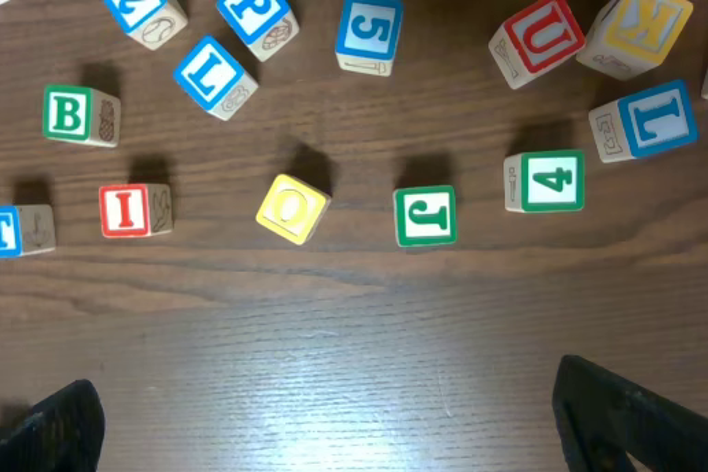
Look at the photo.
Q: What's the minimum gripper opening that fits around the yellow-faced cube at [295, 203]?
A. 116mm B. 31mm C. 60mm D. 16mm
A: B
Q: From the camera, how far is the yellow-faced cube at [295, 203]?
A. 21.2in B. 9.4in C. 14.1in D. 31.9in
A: B
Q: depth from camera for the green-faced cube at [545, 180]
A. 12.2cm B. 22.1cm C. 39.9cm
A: B
